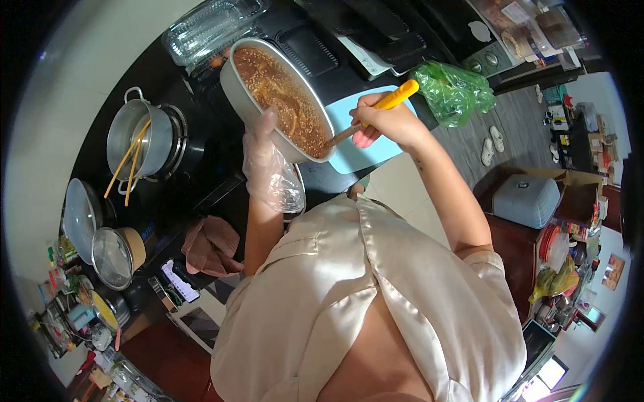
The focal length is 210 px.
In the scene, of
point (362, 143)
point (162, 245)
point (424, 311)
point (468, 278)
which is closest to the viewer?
point (424, 311)

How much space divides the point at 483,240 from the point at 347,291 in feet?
0.792

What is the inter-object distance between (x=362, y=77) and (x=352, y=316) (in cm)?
54.4

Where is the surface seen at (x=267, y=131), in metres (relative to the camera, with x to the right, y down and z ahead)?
(-0.064, -0.088, 0.230)

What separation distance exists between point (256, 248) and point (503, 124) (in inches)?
89.67

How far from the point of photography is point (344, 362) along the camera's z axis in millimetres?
145

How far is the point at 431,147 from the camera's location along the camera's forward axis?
237 mm

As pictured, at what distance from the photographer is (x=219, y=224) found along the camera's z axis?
0.519 m

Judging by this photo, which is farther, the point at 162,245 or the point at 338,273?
the point at 162,245

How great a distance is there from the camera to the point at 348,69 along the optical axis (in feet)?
1.562

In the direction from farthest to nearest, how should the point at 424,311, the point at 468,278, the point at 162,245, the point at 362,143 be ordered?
1. the point at 162,245
2. the point at 362,143
3. the point at 468,278
4. the point at 424,311

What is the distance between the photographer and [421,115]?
51.3 cm

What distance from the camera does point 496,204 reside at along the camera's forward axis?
1041 mm

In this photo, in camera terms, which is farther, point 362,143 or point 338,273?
point 362,143

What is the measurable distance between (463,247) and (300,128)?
327 millimetres

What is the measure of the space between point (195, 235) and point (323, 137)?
37.7cm

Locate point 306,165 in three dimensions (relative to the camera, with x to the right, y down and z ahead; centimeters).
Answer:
(-3.6, -10.3, 52.2)

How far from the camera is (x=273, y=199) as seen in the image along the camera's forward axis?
1.003 ft

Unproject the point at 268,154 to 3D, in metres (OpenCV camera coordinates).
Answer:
(-0.071, -0.069, 0.267)

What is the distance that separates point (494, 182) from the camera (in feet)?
4.427

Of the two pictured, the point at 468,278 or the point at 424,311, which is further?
the point at 468,278

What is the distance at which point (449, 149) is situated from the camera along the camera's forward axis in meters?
1.385

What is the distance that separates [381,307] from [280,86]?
30.3 centimetres
